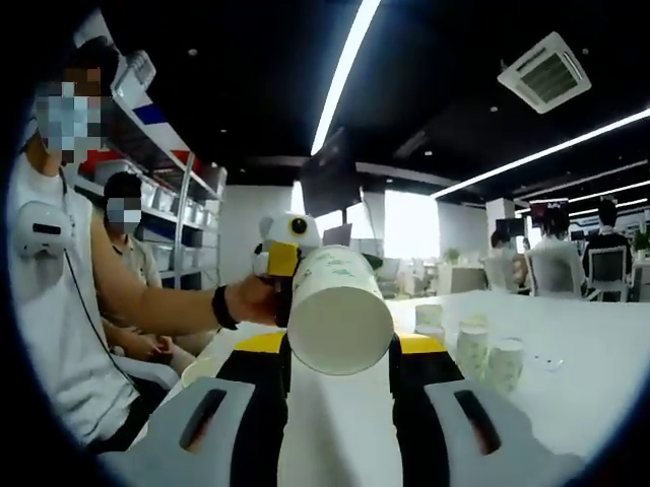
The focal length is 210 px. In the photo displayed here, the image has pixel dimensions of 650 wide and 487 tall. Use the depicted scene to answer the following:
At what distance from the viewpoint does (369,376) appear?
0.303 meters

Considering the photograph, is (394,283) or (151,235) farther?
(394,283)

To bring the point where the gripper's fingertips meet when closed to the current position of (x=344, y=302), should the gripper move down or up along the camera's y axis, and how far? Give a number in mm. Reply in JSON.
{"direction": "up", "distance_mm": 25}

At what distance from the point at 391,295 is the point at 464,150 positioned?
3.096 meters

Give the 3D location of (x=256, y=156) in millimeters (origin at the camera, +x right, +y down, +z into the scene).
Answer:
(-1576, -1575, 3800)

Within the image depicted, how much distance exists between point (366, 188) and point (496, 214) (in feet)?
12.628

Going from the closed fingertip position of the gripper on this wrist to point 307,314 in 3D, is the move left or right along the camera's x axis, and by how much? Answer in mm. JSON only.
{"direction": "left", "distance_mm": 25}

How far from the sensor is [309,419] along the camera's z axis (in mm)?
191

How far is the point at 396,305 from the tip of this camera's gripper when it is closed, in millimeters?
785

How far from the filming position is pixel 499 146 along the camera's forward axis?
2976 millimetres

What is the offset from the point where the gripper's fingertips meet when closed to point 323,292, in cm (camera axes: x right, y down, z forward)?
(-1.7, -3.0, -3.2)

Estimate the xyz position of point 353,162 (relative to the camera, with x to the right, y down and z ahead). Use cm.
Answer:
(7.5, -32.8, 91.0)

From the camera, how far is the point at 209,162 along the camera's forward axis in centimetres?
358.3

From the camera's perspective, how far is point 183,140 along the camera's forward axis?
8.952 ft

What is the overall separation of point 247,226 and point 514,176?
6.658 m

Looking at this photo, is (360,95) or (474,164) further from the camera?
(474,164)

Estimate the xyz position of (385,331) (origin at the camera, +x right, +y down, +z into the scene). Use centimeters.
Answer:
(2.5, 4.8, 10.1)

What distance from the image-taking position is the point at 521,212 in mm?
4643

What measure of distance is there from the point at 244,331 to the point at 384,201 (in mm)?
5335

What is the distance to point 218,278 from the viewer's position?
11.083 ft

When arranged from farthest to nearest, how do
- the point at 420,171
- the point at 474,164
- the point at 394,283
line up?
the point at 420,171 > the point at 474,164 > the point at 394,283

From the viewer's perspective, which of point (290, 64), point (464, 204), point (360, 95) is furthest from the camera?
point (464, 204)

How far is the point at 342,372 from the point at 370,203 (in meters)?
5.469

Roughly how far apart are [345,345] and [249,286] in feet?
0.716

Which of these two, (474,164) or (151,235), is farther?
(474,164)

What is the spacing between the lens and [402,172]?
182.63 inches

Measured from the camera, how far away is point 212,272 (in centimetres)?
349.8
